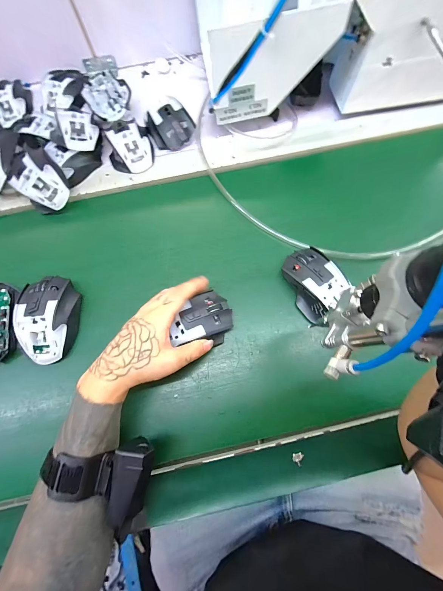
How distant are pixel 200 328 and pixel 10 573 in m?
0.262

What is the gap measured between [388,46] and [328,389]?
459mm

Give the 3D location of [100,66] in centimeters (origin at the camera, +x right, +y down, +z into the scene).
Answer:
(-24.1, -45.8, 50.8)

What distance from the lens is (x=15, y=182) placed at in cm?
37.9

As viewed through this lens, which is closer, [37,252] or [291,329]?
[291,329]

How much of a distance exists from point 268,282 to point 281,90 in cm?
29.5

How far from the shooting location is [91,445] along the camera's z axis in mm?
241

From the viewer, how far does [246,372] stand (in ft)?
1.088

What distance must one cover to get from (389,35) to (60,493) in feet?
2.069

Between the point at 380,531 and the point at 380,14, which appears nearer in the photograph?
the point at 380,14

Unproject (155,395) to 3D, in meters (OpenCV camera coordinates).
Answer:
(-0.085, 0.129, 0.327)

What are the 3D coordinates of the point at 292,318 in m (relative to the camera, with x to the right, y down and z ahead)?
(0.097, 0.031, 0.349)

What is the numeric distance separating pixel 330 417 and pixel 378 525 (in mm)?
196

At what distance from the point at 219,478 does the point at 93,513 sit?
129 millimetres

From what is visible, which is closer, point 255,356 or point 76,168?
point 255,356

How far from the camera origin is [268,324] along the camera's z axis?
0.349 meters

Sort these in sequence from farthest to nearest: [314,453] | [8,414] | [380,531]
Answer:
1. [380,531]
2. [8,414]
3. [314,453]

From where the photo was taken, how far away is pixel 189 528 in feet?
1.291

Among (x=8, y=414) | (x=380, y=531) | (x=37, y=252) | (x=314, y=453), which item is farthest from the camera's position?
(x=37, y=252)

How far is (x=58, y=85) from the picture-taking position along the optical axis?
456 mm

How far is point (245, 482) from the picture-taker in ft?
0.944

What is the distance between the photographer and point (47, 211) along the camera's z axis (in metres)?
0.403

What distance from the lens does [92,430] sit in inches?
9.54
